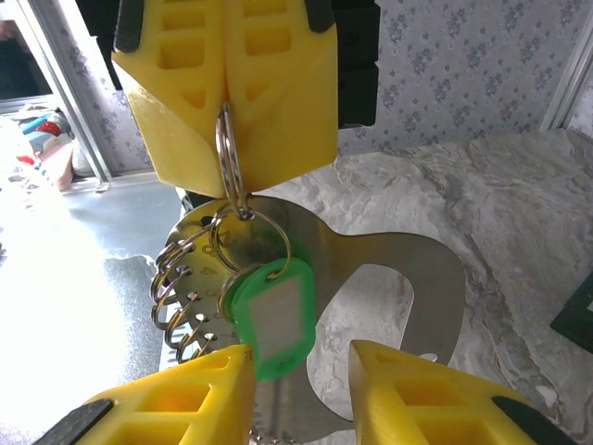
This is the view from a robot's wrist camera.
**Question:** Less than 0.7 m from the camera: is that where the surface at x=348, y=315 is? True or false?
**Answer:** True.

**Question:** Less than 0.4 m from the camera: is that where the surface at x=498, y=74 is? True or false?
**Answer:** False.

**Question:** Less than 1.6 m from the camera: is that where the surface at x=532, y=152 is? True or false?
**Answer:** True.

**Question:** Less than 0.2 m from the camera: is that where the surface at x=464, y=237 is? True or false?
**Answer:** False.

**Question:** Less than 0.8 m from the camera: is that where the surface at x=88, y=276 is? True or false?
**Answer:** True.

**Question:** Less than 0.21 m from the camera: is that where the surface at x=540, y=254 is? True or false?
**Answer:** False.

